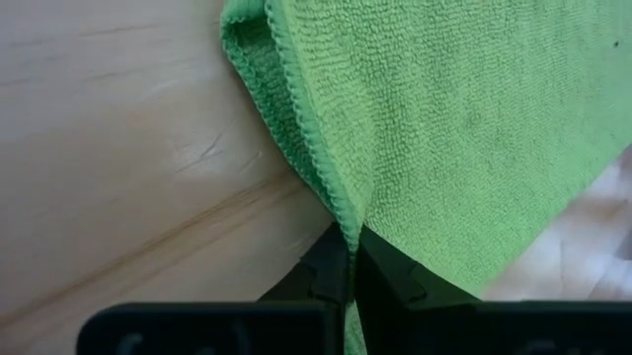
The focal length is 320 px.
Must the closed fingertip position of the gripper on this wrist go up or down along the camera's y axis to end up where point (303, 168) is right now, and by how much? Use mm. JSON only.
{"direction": "up", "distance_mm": 23}

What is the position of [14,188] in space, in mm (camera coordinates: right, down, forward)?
(-60, 2, 63)

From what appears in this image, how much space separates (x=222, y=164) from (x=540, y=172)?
0.623 ft

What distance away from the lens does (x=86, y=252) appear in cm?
7.1

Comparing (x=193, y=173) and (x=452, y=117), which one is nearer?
(x=193, y=173)

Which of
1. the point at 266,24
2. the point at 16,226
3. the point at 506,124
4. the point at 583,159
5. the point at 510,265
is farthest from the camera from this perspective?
the point at 583,159

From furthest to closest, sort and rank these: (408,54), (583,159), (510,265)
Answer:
(583,159), (510,265), (408,54)

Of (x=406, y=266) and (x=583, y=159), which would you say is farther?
(x=583, y=159)

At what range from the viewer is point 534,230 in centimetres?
19.5

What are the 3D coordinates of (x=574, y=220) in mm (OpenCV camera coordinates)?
(195, 30, 241)

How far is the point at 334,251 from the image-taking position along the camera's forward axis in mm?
81

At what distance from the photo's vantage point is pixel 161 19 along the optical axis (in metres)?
0.073

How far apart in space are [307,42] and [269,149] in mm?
33

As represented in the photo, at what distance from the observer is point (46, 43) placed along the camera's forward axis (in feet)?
0.206

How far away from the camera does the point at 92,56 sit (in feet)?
0.220

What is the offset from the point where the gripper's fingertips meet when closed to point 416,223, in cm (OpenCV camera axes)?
(3.0, -0.2, 2.0)

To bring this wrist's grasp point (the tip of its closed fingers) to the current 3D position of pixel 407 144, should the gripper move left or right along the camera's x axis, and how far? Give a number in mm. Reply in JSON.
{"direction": "right", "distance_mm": 23}

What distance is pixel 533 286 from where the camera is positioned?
0.696ft

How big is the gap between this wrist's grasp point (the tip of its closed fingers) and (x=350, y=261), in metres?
0.022

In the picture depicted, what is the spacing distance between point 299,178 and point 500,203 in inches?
4.80

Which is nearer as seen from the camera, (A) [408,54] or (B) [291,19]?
(B) [291,19]

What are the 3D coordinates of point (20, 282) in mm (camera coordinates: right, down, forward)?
(-61, 21, 65)

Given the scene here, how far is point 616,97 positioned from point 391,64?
0.792 ft

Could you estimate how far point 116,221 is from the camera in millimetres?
73

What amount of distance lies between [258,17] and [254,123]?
0.028 meters

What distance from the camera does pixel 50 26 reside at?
6.3 cm

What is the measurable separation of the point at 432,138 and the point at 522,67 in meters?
0.081
